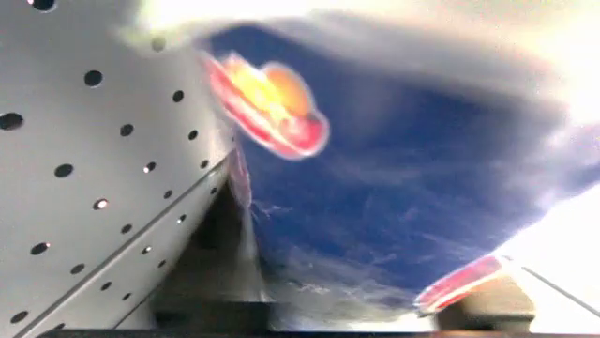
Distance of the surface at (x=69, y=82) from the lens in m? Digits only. 0.085
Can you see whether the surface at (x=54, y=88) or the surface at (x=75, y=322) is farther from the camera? surface at (x=75, y=322)
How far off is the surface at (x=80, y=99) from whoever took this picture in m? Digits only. 0.090
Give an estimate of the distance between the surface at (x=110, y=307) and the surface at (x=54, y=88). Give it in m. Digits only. 0.127
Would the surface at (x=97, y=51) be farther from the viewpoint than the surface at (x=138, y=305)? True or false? false
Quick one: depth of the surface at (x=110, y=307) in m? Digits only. 0.161
